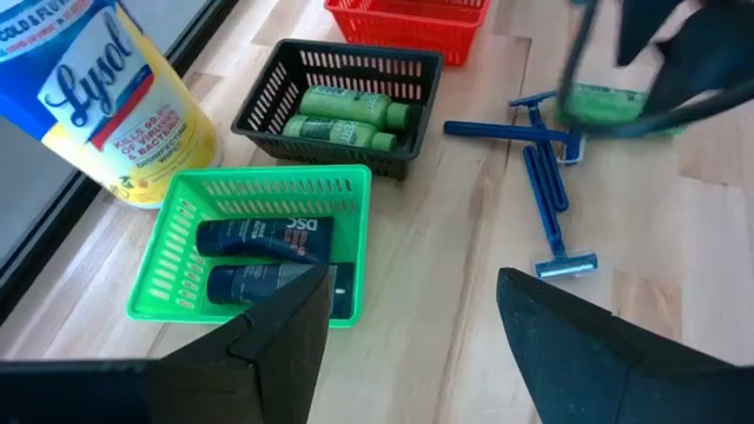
Operator: Is a leftward sweep from the image centre the one that risks meeting the green basket located at x=253, y=252?
Robot: yes
Operator: From which side should air be blown at the green basket located at x=253, y=252 to move it away from the photo's middle, left or right?
Robot: right
